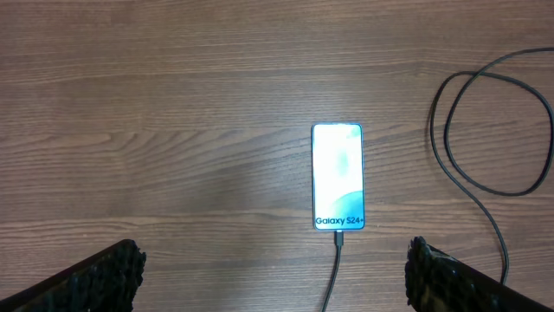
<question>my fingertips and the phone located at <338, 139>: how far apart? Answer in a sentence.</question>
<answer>The distance separating the phone located at <338, 139> from the fingertips is 34 cm.</answer>
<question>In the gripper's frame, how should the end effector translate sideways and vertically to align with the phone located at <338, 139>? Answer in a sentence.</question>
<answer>Aligning the claw with the phone located at <338, 139> in the gripper frame takes 9 cm to the right and 9 cm down.</answer>
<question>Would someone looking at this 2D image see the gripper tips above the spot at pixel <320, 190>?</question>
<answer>No.</answer>
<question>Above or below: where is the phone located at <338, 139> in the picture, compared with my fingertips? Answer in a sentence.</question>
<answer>In the picture, the phone located at <338, 139> is above the fingertips.</answer>
